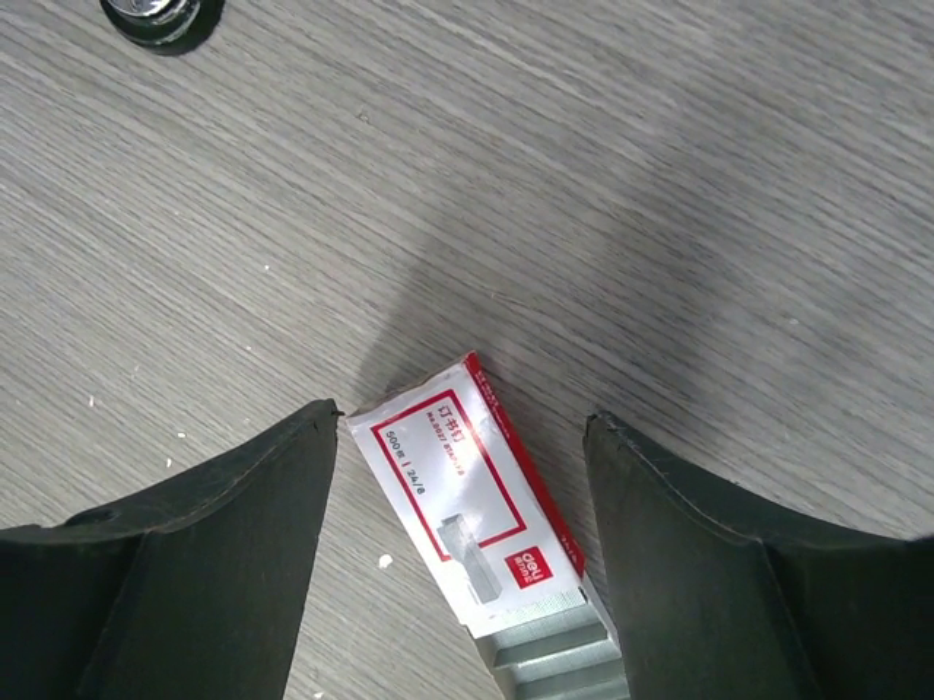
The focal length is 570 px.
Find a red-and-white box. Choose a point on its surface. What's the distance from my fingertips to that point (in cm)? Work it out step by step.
Where the fingertips would meet: at (458, 418), depth ≈ 14.9 cm
Red-and-white box: at (448, 460), depth ≈ 15.3 cm
Ahead = object depth - fingertip depth = 15.3 - 14.9 = 0.4 cm
Right of the fingertips ≈ -0.3 cm
Down from the fingertips ≈ 1.2 cm
Straight-line distance = √(ahead² + right² + down²) = √(0.4² + (-0.3)² + 1.2²) = 1.3 cm
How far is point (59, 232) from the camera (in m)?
0.18
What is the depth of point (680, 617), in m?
0.08
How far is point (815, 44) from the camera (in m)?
0.12
